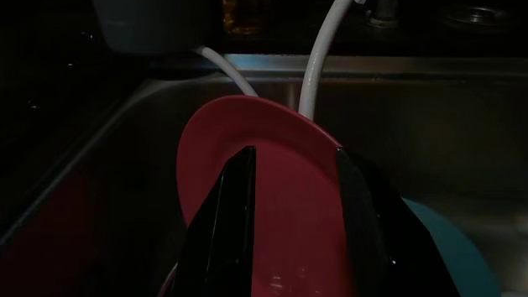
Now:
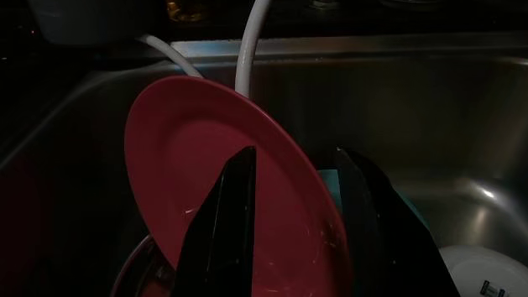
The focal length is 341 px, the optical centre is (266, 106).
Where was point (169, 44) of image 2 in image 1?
[223, 56]
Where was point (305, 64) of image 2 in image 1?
[361, 83]
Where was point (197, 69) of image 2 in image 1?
[250, 83]
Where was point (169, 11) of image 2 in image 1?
[225, 23]
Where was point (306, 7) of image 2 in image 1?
[363, 25]
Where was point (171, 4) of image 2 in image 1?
[227, 16]
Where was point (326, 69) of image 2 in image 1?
[382, 90]
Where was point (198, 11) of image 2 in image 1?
[253, 24]
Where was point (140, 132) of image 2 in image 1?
[195, 146]
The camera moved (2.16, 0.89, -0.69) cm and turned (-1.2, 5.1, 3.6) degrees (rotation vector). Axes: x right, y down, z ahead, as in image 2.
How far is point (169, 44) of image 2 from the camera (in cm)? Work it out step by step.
Match in image 1: (223, 56)
Lens distortion: small
With the camera's turn undone = (223, 56) rotated by (1.2, -5.1, -3.6) degrees = (188, 52)
Shift in x = 188 - 169 = 19 px
Pixels from centre = 188 - 266 = -78 px
Depth = (focal length · move right - pixels from centre · move ahead) / shift = (341 · 2.16 - (-78) · (-0.69)) / 19 = (736.56 - 53.82) / 19 = 682.74 / 19 = 35.9 cm
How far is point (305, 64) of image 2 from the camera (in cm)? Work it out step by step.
Match in image 1: (361, 83)
Lens distortion: small
With the camera's turn undone = (361, 83) rotated by (1.2, -5.1, -3.6) degrees = (327, 71)
Shift in x = 327 - 305 = 22 px
Pixels from centre = 327 - 266 = 61 px
Depth = (focal length · move right - pixels from centre · move ahead) / shift = (341 · 2.16 - 61 · (-0.69)) / 22 = (736.56 - (-42.09)) / 22 = 778.65 / 22 = 35.4 cm
